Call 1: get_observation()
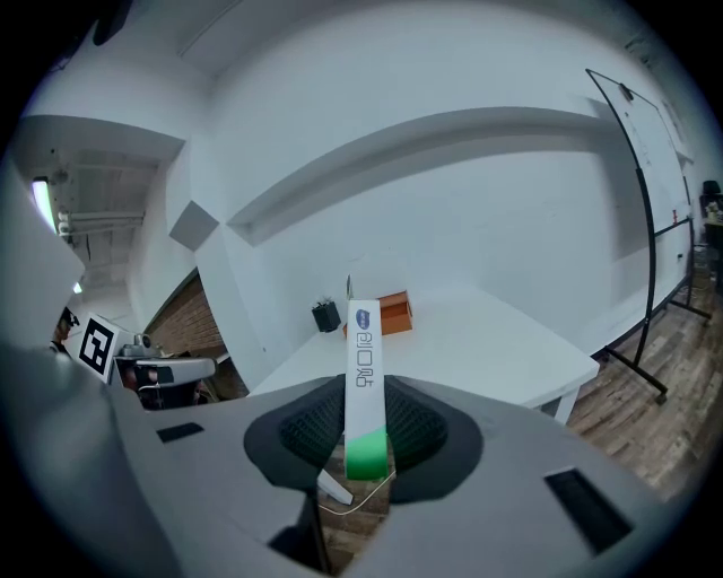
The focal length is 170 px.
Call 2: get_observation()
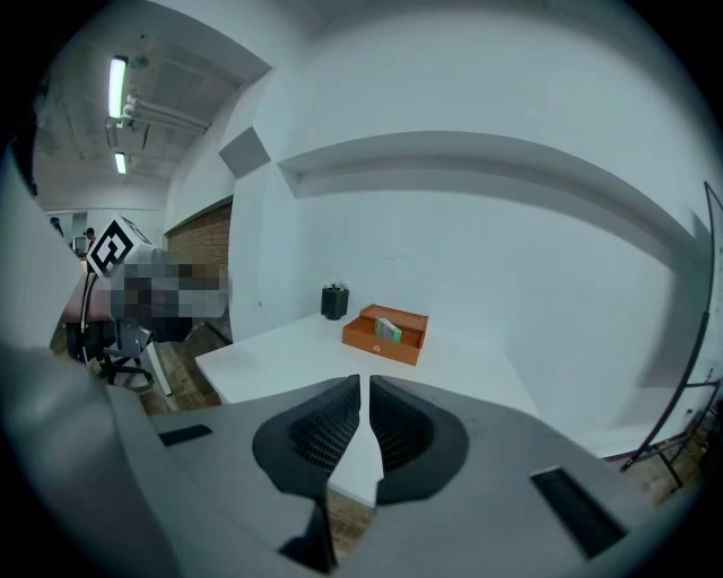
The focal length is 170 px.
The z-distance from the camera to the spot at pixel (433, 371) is 18.6 in.
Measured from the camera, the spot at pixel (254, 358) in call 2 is 16.9 in away.
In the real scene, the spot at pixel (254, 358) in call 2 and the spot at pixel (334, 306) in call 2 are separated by 17.1 in, point to point.
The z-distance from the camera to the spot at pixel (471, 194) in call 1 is 28.5 in.
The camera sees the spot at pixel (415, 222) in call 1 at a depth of 32.3 in.
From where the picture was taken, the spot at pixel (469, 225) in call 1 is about 29.9 in away.
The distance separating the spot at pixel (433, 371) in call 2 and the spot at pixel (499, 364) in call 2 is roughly 12.0 in.
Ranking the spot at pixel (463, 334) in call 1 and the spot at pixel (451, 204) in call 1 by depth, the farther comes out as the spot at pixel (451, 204) in call 1.
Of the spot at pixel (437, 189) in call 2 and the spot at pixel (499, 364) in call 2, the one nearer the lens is the spot at pixel (499, 364) in call 2.
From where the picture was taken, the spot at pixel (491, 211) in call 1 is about 28.2 in away.
